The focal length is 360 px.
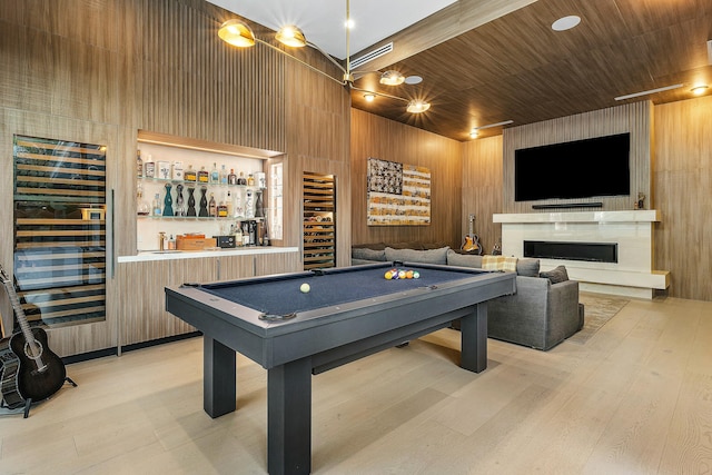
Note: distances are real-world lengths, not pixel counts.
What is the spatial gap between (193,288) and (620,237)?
6850mm

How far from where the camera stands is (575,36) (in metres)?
4.02

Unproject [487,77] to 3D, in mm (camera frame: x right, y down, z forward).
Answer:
(1877, -2280, 5133)

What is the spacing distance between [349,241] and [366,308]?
358cm

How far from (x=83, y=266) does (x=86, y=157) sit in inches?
38.9

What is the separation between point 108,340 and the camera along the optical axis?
3326mm

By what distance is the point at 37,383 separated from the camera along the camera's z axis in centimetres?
241

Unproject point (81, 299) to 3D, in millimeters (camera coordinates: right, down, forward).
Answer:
(-2473, 562, 3252)

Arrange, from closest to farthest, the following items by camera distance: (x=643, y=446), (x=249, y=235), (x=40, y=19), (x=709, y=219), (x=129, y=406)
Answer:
(x=643, y=446) < (x=129, y=406) < (x=40, y=19) < (x=249, y=235) < (x=709, y=219)

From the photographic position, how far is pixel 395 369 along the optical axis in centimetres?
304

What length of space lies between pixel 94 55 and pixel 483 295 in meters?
3.91

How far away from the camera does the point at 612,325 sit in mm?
4414

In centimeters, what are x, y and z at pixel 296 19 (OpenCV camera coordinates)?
(-69, -254, 420)

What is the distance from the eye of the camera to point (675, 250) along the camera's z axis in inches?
242

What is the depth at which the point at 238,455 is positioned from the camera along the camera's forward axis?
192cm

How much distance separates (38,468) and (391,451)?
179cm

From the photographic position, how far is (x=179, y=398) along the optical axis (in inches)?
100

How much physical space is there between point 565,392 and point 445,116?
562 centimetres

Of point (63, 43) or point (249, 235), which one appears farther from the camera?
point (249, 235)

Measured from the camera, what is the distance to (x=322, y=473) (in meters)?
1.79

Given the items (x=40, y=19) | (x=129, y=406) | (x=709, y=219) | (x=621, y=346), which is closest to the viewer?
(x=129, y=406)

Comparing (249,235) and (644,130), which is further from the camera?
(644,130)

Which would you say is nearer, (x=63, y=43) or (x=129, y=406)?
(x=129, y=406)
